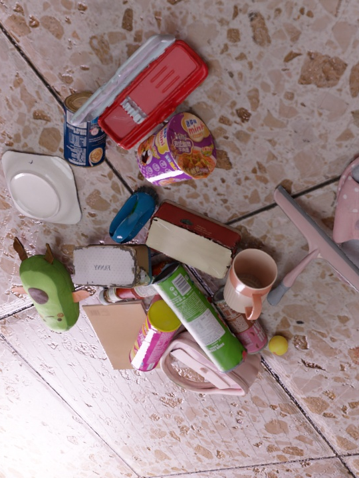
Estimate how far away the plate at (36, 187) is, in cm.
122.3
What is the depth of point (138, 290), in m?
1.242
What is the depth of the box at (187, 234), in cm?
113.5
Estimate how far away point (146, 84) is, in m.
0.891
